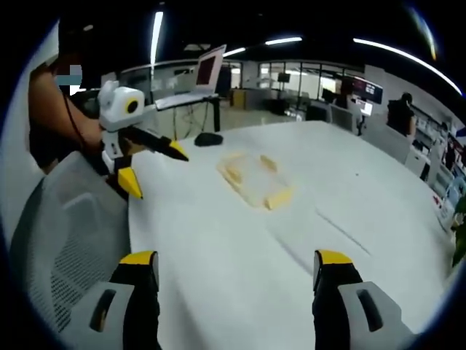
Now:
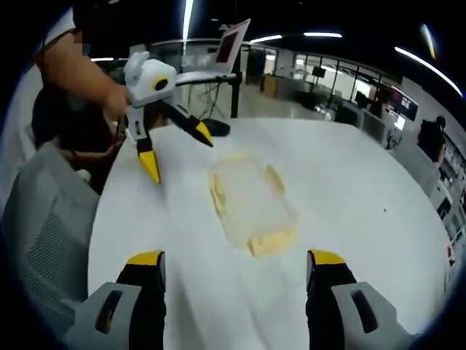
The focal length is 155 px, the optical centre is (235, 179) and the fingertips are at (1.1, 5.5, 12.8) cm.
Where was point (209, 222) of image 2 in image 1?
[231, 196]
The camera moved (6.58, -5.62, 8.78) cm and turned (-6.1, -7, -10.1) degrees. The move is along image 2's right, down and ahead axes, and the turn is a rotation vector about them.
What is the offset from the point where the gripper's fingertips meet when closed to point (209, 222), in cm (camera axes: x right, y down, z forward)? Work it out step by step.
Match in image 1: (231, 196)
Lens distortion: small
Without the rotation = (231, 196) rotated by (6.1, 7, 10.1) degrees = (248, 180)
Parallax in y = 180 - 222 = -42 px
Pixels from centre = 180 - 179 = 1 px
Depth = (focal length * move down - pixels from centre * move ahead) / parallax = (155 * (-5.62) - 1 * 8.78) / (-42) = (-871.1 - 8.78) / (-42) = -879.88 / (-42) = 20.9 cm
Right of the camera ~ -3.7 cm
Down from the camera ~ 6.1 cm
From the fingertips = (right, down, depth) - fingertips = (-3.7, 6.1, 20.9) - (1.1, 5.5, 12.8) = (-4.8, 0.6, 8.1) cm
Between the fingers? no
